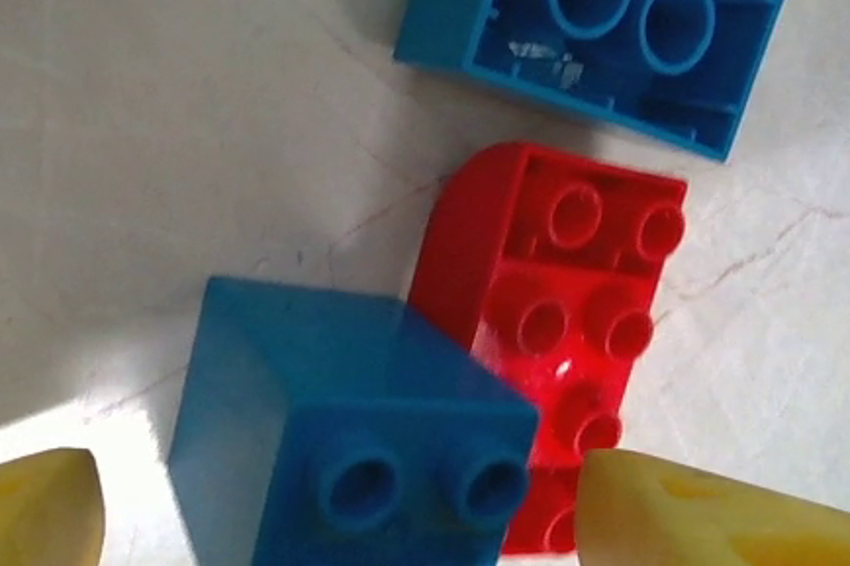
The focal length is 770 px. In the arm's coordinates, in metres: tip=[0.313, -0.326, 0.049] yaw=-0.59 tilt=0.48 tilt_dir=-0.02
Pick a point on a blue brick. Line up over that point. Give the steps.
Blue brick: at (351, 453)
Going straight down, the gripper lands at: (340, 491)
Gap right in the picture ~ -0.005 m
Gap up in the picture ~ 0.012 m
Picture right, in the arm's axes = (cos(yaw), sin(yaw)) = (cos(-0.59), sin(-0.59)) = (0.831, -0.556)
Picture up, in the arm's axes = (-sin(yaw), cos(yaw)) = (0.556, 0.831)
Move = gap right * picture right + gap up * picture up = -0.005 * (0.831, -0.556) + 0.012 * (0.556, 0.831) = (0.003, 0.013) m
New position = tip + move = (0.313, -0.326) + (0.003, 0.013) = (0.316, -0.313) m
Length of the move = sqrt(0.003**2 + 0.013**2) = 0.013 m
Already lined up (within 0.02 m)? 0.013 < 0.02, so yes
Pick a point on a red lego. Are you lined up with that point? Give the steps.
Red lego: at (547, 241)
Going straight down, the gripper lands at: (340, 491)
Gap right in the picture ~ 0.035 m
Gap up in the picture ~ 0.025 m
Picture right, in the arm's axes = (cos(yaw), sin(yaw)) = (cos(-0.59), sin(-0.59)) = (0.831, -0.556)
Picture up, in the arm's axes = (-sin(yaw), cos(yaw)) = (0.556, 0.831)
Move = gap right * picture right + gap up * picture up = 0.035 * (0.831, -0.556) + 0.025 * (0.556, 0.831) = (0.043, 0.001) m
New position = tip + move = (0.313, -0.326) + (0.043, 0.001) = (0.356, -0.325) m
Length of the move = sqrt(0.043**2 + 0.001**2) = 0.043 m
Lined up (within 0.02 m)? 0.043 >= 0.02, so no
